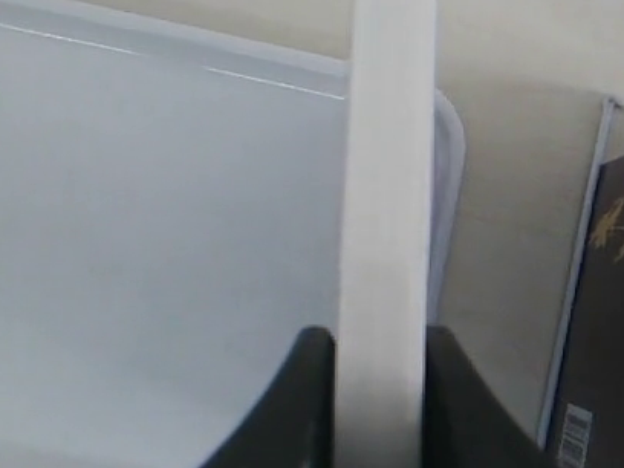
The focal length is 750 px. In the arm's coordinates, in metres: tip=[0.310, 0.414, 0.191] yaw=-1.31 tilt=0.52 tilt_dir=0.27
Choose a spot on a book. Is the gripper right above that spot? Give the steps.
Book: at (390, 123)
Going straight down, the gripper lands at: (375, 383)
Offset right in the picture ≈ 0.001 m
Offset up in the picture ≈ 0.035 m
Picture right, in the arm's axes = (cos(yaw), sin(yaw)) = (cos(-1.31), sin(-1.31)) = (0.258, -0.966)
Picture up, in the arm's axes = (-sin(yaw), cos(yaw)) = (0.966, 0.258)
Move = offset right * picture right + offset up * picture up = 0.001 * (0.258, -0.966) + 0.035 * (0.966, 0.258) = (0.034, 0.008) m
Target = tip + move = (0.310, 0.414) + (0.034, 0.008) = (0.344, 0.422) m
Length of the move = sqrt(0.034^2 + 0.008^2) = 0.035 m
Lined up (within 0.02 m)? 0.035 >= 0.02, so no
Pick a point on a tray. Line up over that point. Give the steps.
Tray: at (106, 247)
Going straight down, the gripper lands at: (375, 383)
Offset right in the picture ≈ -0.109 m
Offset up in the picture ≈ 0.035 m
Picture right, in the arm's axes = (cos(yaw), sin(yaw)) = (cos(-1.31), sin(-1.31)) = (0.258, -0.966)
Picture up, in the arm's axes = (-sin(yaw), cos(yaw)) = (0.966, 0.258)
Move = offset right * picture right + offset up * picture up = -0.109 * (0.258, -0.966) + 0.035 * (0.966, 0.258) = (0.006, 0.114) m
Target = tip + move = (0.310, 0.414) + (0.006, 0.114) = (0.316, 0.528) m
Length of the move = sqrt(0.006^2 + 0.114^2) = 0.114 m
Lined up to begin with (within 0.02 m)? 0.114 >= 0.02, so no
